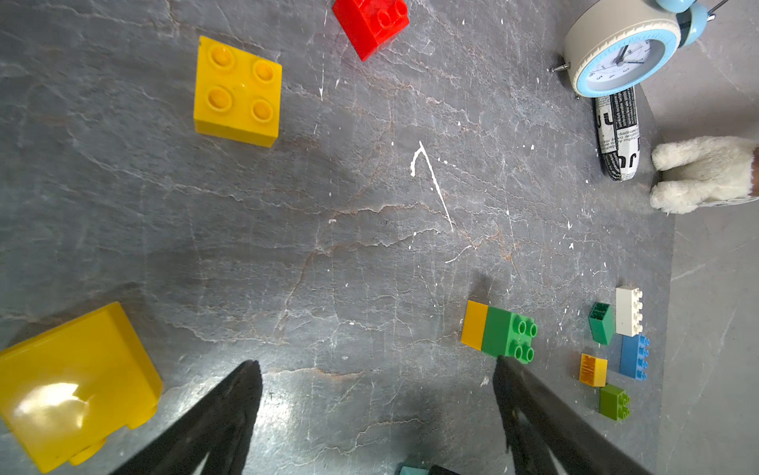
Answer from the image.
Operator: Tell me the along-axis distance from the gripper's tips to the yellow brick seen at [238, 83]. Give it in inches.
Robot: 2.5 in
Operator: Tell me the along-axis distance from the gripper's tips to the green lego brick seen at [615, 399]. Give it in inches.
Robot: 6.1 in
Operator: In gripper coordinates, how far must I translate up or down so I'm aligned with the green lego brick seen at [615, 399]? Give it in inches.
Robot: 10.4 in down
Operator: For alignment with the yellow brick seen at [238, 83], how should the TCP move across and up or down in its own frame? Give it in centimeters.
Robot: 5.9 cm to the left, then 8.8 cm up
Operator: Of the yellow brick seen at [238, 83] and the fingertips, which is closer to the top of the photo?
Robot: the yellow brick seen at [238, 83]
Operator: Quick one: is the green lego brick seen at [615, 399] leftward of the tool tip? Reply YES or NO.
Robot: NO
